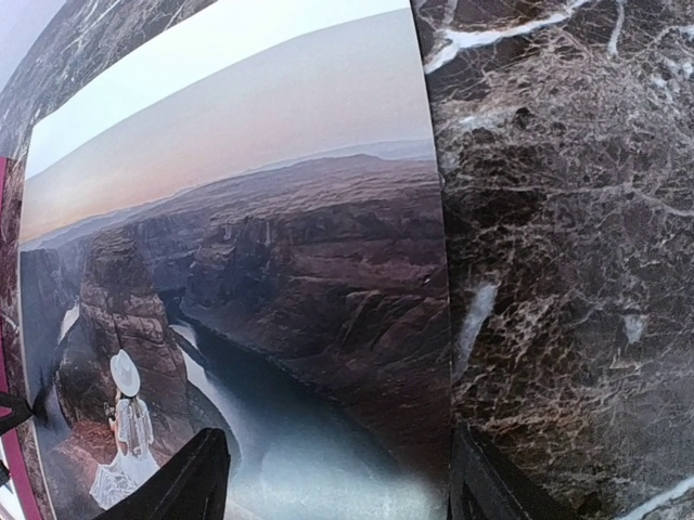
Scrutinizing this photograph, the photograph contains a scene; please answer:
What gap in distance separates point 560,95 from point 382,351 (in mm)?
94

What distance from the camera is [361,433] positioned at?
10.5 centimetres

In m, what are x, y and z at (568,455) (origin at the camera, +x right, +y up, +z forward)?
(0.066, -0.056, 0.082)

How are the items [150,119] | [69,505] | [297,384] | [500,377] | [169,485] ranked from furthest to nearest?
[69,505]
[150,119]
[297,384]
[500,377]
[169,485]

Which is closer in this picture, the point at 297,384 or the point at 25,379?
the point at 297,384

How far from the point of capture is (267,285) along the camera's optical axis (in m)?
0.122

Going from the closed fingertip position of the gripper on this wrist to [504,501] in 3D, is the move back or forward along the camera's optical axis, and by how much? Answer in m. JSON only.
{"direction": "back", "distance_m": 0.035}

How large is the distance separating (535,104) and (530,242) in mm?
42

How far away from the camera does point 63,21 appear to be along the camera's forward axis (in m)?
0.264

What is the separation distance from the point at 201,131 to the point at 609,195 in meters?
0.149

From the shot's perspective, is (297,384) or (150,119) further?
(150,119)

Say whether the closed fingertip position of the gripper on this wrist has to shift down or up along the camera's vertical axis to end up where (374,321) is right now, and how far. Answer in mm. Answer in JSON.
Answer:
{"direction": "up", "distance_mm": 34}

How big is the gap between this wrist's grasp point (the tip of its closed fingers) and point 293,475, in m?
0.033

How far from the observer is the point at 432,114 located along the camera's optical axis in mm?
106

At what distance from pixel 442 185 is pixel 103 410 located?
19.4 centimetres

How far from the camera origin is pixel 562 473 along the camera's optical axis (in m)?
0.082

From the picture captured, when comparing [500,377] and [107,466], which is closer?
[500,377]

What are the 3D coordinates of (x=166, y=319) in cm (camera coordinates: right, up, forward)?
(-7.0, -2.4, 14.1)

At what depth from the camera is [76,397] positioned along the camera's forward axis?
0.173 meters

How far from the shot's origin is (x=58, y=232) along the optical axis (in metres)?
0.191

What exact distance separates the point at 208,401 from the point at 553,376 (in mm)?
119

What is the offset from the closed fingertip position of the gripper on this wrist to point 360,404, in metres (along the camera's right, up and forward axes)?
(0.007, 0.009, 0.012)

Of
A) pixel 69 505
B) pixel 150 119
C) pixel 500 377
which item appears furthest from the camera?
pixel 69 505

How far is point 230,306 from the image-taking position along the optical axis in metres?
0.128

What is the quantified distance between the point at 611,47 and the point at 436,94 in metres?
0.063

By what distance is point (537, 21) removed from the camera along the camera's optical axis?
0.304ft

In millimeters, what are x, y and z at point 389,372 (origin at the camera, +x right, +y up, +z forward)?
(15, -32, 103)
